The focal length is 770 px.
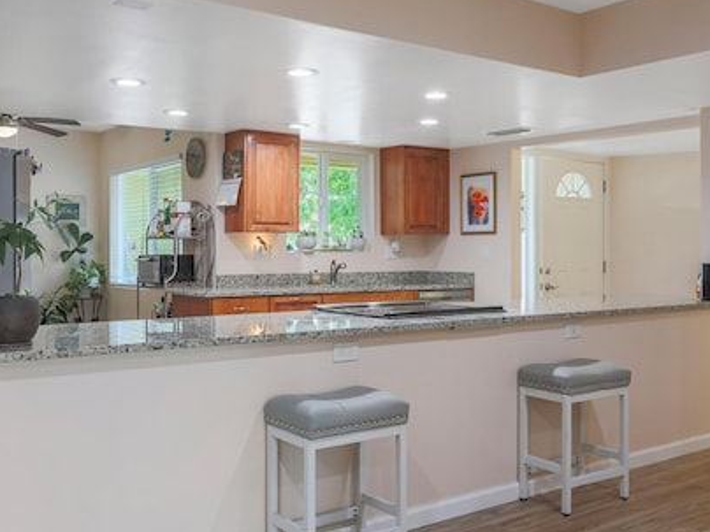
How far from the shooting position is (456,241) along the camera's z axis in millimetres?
7249

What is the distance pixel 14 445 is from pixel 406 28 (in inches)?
87.2

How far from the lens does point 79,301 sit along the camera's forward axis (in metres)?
7.91

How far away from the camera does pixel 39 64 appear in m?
3.71

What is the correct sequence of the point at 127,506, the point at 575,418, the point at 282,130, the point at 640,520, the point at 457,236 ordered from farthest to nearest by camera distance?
the point at 457,236 → the point at 282,130 → the point at 575,418 → the point at 640,520 → the point at 127,506

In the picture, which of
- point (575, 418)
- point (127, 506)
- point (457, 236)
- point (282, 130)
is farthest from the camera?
point (457, 236)

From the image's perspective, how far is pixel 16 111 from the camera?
5073mm

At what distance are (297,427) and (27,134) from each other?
615 centimetres

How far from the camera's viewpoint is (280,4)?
2912 mm

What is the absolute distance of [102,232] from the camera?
27.0ft

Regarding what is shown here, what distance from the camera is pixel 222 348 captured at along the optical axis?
283 cm

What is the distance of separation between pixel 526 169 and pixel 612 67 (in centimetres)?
329

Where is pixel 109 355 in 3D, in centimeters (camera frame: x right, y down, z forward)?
(-82, 30, 257)

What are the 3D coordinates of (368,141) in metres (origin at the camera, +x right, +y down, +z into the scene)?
(0.12, -1.10, 6.71)

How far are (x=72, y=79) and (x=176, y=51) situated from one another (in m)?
0.90

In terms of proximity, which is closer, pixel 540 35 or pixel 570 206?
pixel 540 35

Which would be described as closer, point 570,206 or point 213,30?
point 213,30

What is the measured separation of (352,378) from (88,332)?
1.05 metres

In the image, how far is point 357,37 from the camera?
3.20 meters

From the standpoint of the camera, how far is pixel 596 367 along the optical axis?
3641 millimetres

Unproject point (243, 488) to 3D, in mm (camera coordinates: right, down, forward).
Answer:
(-416, 831, 2895)

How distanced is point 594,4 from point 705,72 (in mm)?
668

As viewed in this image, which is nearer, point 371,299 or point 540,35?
point 540,35
